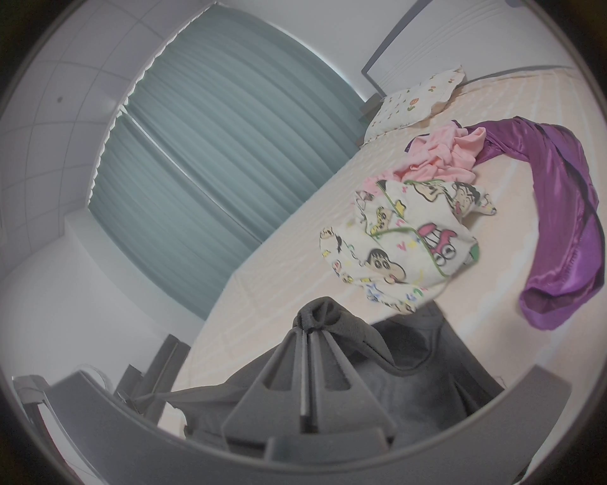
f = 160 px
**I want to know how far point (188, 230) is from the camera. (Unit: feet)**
5.2 ft

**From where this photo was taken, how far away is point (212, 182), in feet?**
4.6 ft

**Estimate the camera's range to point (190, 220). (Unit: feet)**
5.1 ft

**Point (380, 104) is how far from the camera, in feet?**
3.3 ft

